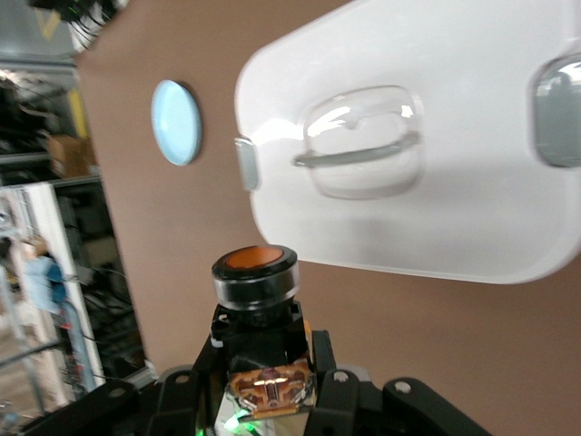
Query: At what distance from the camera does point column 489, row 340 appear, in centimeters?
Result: 42.8 centimeters
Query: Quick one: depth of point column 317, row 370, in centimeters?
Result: 12.4 centimeters
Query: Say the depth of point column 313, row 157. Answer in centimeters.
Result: 35.0 centimeters
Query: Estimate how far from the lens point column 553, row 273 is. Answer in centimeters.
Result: 36.7 centimeters
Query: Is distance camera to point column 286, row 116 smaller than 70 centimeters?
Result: Yes
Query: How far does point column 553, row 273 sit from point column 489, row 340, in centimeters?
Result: 11.5 centimeters
